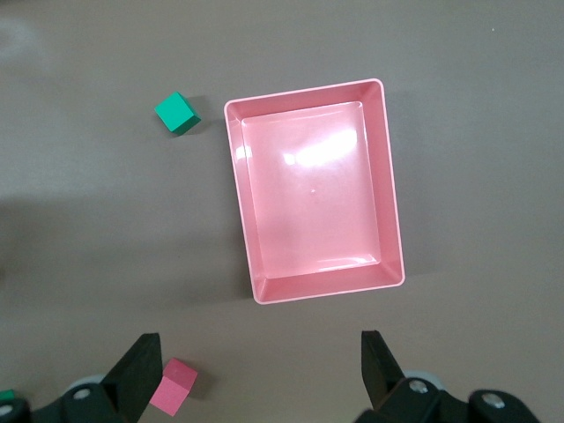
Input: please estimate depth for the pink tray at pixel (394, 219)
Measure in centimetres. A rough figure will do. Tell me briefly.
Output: The pink tray at pixel (394, 219) has a depth from the camera of 53 centimetres.
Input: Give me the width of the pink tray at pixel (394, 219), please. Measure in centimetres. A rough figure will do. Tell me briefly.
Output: The true width of the pink tray at pixel (394, 219) is 24 centimetres.
